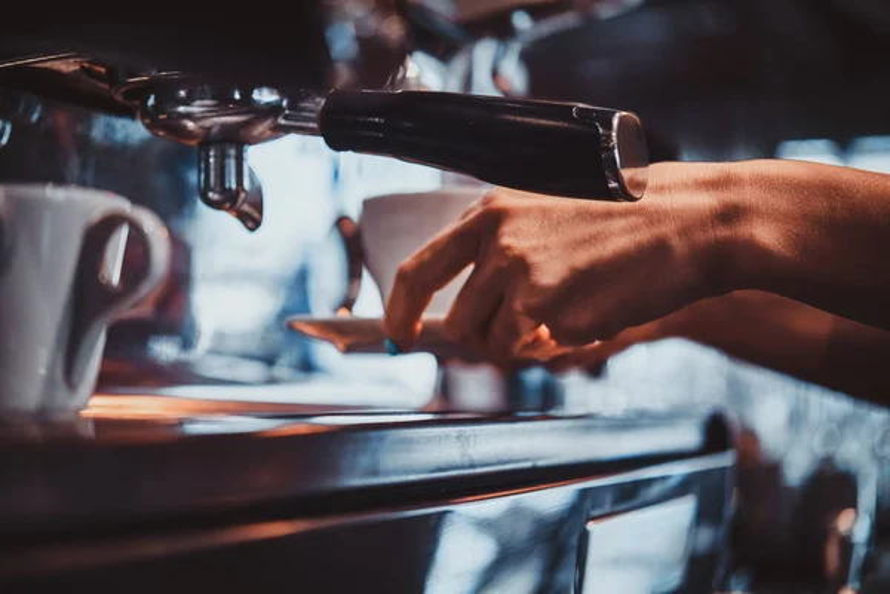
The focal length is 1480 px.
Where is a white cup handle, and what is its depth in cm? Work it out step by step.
Pixel: (104, 294)
Endpoints: (66, 376), (147, 210)
Apparent span = √((147 − 66)² + (376 − 210)²) = 185 px
True span ≈ 7.3 cm
Distance = focal length × true span / apparent span = 1480 × 7.3 / 185 = 58.4 cm
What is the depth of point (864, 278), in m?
0.64
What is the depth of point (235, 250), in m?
0.83
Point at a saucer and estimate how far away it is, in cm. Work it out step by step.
Pixel: (376, 336)
Endpoints: (287, 324), (562, 351)
Apparent span = √((562 − 287)² + (351 − 324)²) = 276 px
True span ≈ 13.2 cm
Distance = focal length × true span / apparent span = 1480 × 13.2 / 276 = 70.8 cm
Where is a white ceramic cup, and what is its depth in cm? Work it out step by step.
Pixel: (402, 238)
Endpoints: (340, 308), (484, 187)
Apparent span = √((484 − 340)² + (308 − 187)²) = 188 px
True span ≈ 9.2 cm
Distance = focal length × true span / apparent span = 1480 × 9.2 / 188 = 72.4 cm
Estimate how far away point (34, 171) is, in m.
0.70
